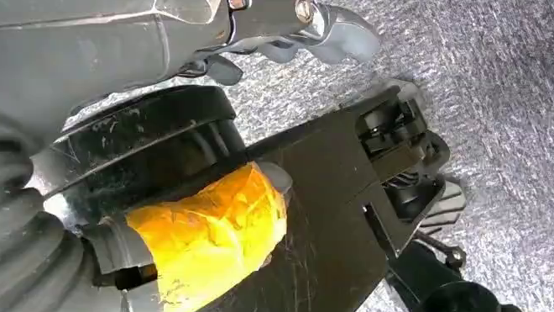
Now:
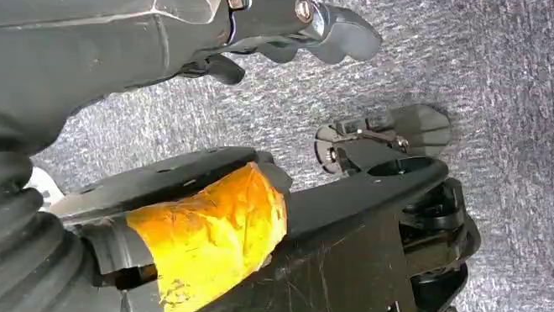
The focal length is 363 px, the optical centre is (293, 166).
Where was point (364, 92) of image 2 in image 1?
[333, 82]
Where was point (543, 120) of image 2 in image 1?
[503, 64]
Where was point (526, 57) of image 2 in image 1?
[471, 10]
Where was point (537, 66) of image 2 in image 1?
[483, 16]
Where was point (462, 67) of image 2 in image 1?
[415, 35]
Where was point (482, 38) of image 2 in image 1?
[426, 3]
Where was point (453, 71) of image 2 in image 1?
[409, 41]
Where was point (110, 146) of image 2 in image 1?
hidden
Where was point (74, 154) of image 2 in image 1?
hidden
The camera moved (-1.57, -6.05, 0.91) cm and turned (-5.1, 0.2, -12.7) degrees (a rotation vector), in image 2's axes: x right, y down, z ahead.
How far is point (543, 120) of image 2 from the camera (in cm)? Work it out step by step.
Same point in image 1: (503, 64)
Lens distortion: small
With the camera's turn undone = (503, 64) rotated by (5.1, -0.2, 12.7) degrees = (527, 79)
Disparity in y = 79 - 120 = -41 px
Pixels from centre = 79 - 166 = -87 px
Depth = (focal length * move down - pixels from centre * move ahead) / disparity = (363 * (-6.05) - (-87) * 0.91) / (-41) = (-2196.15 - (-79.17)) / (-41) = -2116.98 / (-41) = 51.6 cm
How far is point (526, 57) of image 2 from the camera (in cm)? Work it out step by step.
Same point in image 1: (471, 10)
Lens distortion: small
With the camera's turn undone = (471, 10) rotated by (5.1, -0.2, 12.7) degrees = (511, 16)
Disparity in y = 16 - 57 = -41 px
Pixels from centre = 16 - 166 = -150 px
Depth = (focal length * move down - pixels from centre * move ahead) / disparity = (363 * (-6.05) - (-150) * 0.91) / (-41) = (-2196.15 - (-136.5)) / (-41) = -2059.65 / (-41) = 50.2 cm
